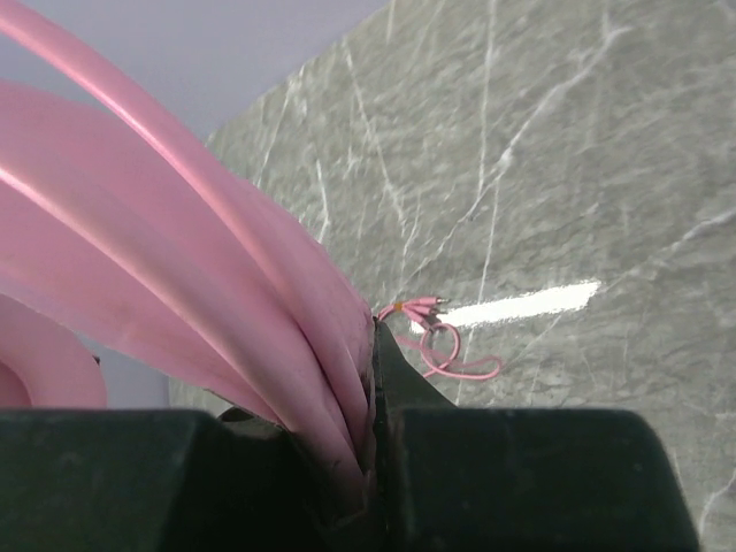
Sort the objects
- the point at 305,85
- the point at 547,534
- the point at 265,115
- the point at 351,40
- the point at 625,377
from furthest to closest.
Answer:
the point at 265,115 > the point at 305,85 > the point at 351,40 > the point at 625,377 > the point at 547,534

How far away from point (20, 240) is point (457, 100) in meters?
0.502

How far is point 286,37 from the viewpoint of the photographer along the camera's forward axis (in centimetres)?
64.2

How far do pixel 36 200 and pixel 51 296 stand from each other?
0.014 m

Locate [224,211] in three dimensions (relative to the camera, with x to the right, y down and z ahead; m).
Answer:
(-0.027, -0.011, 0.081)

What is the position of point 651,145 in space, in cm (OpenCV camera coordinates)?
(23.2, -10.8, 37.8)

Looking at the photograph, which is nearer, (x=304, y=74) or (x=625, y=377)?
(x=625, y=377)

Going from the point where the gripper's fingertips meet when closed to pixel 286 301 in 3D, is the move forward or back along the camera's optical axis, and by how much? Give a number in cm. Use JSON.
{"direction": "back", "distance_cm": 6.4}

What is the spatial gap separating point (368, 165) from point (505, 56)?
20.4cm

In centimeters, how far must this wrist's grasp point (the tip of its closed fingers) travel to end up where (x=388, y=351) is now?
3.7

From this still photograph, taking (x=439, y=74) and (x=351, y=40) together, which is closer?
(x=439, y=74)

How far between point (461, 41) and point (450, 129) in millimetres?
102

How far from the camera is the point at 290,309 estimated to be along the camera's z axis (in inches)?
3.39

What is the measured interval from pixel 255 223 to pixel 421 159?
1.551 feet

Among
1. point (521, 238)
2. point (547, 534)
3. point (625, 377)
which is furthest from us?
point (521, 238)

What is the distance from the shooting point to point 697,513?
33.5 centimetres

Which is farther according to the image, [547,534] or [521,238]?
[521,238]

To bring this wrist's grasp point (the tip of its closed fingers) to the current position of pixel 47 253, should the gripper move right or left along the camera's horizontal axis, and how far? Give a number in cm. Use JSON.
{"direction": "left", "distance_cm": 4.3}

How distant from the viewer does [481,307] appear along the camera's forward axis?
46.6cm

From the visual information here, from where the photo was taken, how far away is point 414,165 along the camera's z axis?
21.18 inches

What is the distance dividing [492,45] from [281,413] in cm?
51.2

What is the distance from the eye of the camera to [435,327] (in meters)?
0.499

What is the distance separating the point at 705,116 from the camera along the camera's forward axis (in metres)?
0.355

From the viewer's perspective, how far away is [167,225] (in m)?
0.075

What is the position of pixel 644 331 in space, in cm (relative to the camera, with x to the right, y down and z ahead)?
(22.0, 4.8, 36.9)

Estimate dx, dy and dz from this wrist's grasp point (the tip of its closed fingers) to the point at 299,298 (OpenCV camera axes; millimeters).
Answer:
(-9, -14, -64)

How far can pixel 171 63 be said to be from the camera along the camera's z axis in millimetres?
672
